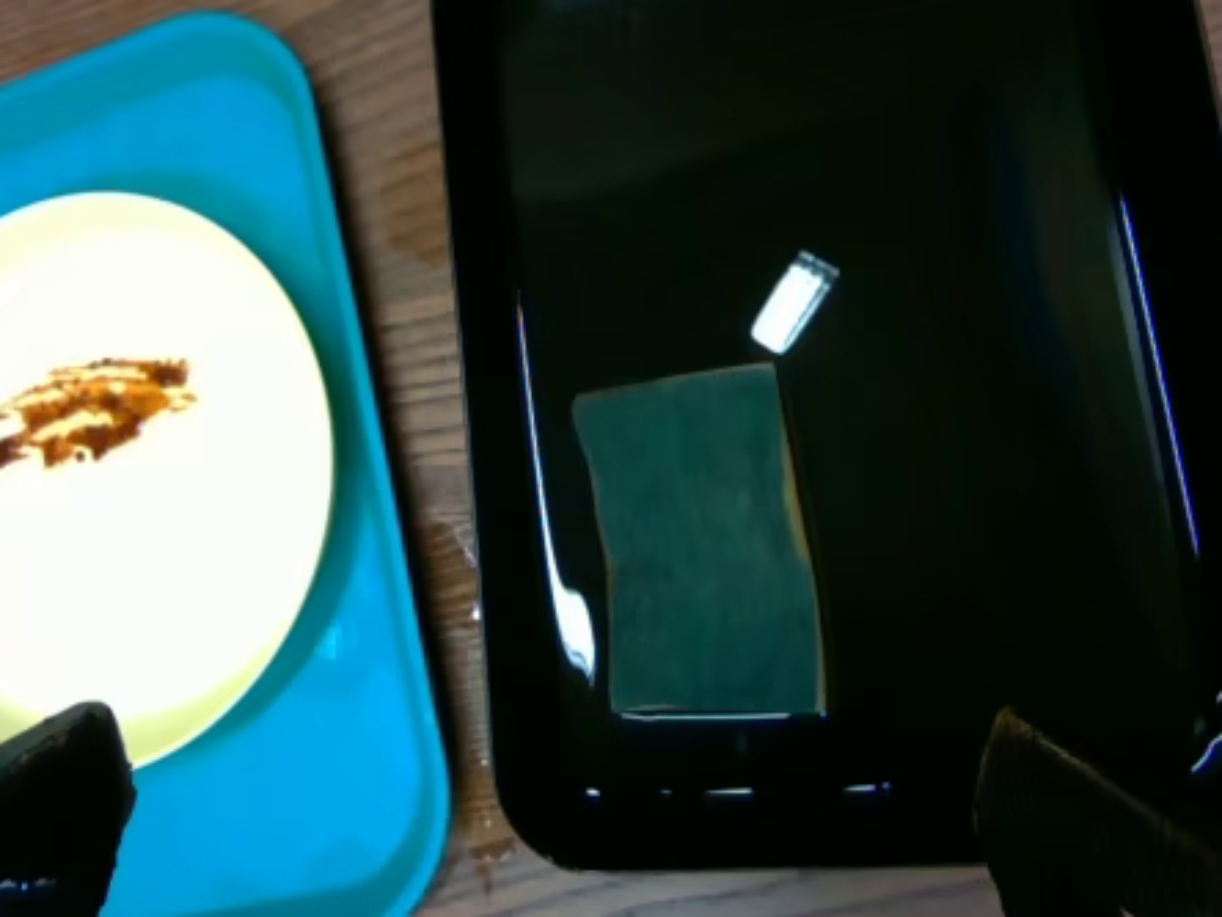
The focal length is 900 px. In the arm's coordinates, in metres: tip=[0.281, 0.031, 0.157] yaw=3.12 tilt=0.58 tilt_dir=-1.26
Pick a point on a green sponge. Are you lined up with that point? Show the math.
Green sponge: pixel (716, 654)
Where the gripper would land: (668, 620)
Gap right in the picture: about 0.014 m
Gap up in the picture: about -0.010 m
Picture right, in the arm's axes = (cos(yaw), sin(yaw)) = (cos(3.12), sin(3.12)) = (-1.000, 0.022)
Picture up, in the arm's axes = (-sin(yaw), cos(yaw)) = (-0.022, -1.000)
Move = gap right * picture right + gap up * picture up = 0.014 * (-1.000, 0.022) + (-0.010) * (-0.022, -1.000) = (-0.014, 0.010) m
Goal = tip + move = (0.281, 0.031) + (-0.014, 0.010) = (0.267, 0.041) m
Length of the move = sqrt((-0.014)^2 + 0.010^2) = 0.017 m
Lined up (within 0.02 m)? 0.017 < 0.02, so yes
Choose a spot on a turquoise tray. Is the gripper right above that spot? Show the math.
Turquoise tray: pixel (295, 813)
Where the gripper would land: (668, 620)
Gap right in the picture: about -0.115 m
Gap up in the picture: about -0.063 m
Picture right, in the arm's axes = (cos(yaw), sin(yaw)) = (cos(3.12), sin(3.12)) = (-1.000, 0.022)
Picture up, in the arm's axes = (-sin(yaw), cos(yaw)) = (-0.022, -1.000)
Move = gap right * picture right + gap up * picture up = -0.115 * (-1.000, 0.022) + (-0.063) * (-0.022, -1.000) = (0.116, 0.060) m
Goal = tip + move = (0.281, 0.031) + (0.116, 0.060) = (0.397, 0.091) m
Length of the move = sqrt(0.116^2 + 0.060^2) = 0.131 m
Lined up (within 0.02 m)? 0.131 >= 0.02, so no
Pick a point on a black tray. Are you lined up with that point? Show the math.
Black tray: pixel (606, 296)
Where the gripper would land: (668, 620)
Gap right in the picture: about -0.018 m
Gap up in the picture: about 0.095 m
Picture right, in the arm's axes = (cos(yaw), sin(yaw)) = (cos(3.12), sin(3.12)) = (-1.000, 0.022)
Picture up, in the arm's axes = (-sin(yaw), cos(yaw)) = (-0.022, -1.000)
Move = gap right * picture right + gap up * picture up = -0.018 * (-1.000, 0.022) + 0.095 * (-0.022, -1.000) = (0.016, -0.095) m
Goal = tip + move = (0.281, 0.031) + (0.016, -0.095) = (0.297, -0.064) m
Length of the move = sqrt(0.016^2 + (-0.095)^2) = 0.096 m
Lined up (within 0.02 m)? 0.096 >= 0.02, so no
